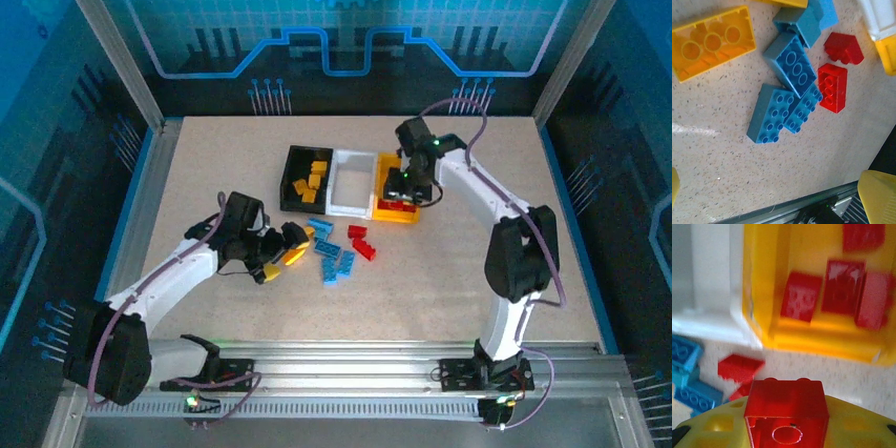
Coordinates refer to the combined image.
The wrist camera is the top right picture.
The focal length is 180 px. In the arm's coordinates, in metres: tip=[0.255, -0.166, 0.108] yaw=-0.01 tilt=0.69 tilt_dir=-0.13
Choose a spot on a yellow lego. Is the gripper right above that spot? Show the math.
Yellow lego: at (707, 42)
Spot straight below the gripper: (698, 105)
Error right in the picture ≈ 0.010 m
Error up in the picture ≈ 0.054 m
Picture right, in the arm's axes = (cos(yaw), sin(yaw)) = (cos(-0.01), sin(-0.01)) = (1.000, -0.010)
Picture up, in the arm's axes = (-sin(yaw), cos(yaw)) = (0.010, 1.000)
Move = error right × picture right + error up × picture up = 0.010 × (1.000, -0.010) + 0.054 × (0.010, 1.000) = (0.011, 0.054) m
Target = tip + move = (0.255, -0.166) + (0.011, 0.054) = (0.266, -0.112) m
Length of the move = √(0.011² + 0.054²) = 0.055 m
Lined up (within 0.02 m)? 0.055 ≥ 0.02, so no
